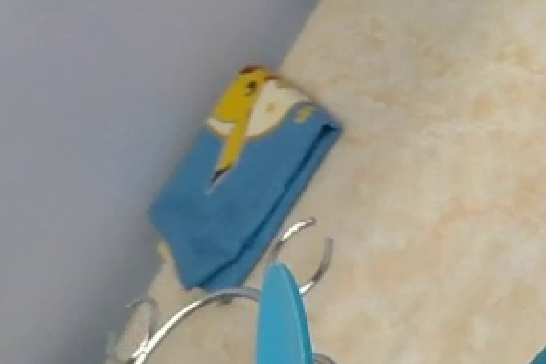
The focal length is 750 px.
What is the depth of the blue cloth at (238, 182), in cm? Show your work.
Real size ≈ 23.4 cm
Opposite edges: (179, 273), (298, 92)
Apparent size = √((298 - 179)² + (273 - 92)²) = 217 px
Depth = focal length · real size / apparent size = 750 · 23.4 / 217 = 80.9 cm
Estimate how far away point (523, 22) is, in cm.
66.7
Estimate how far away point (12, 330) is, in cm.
90.2
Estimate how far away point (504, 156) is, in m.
0.625
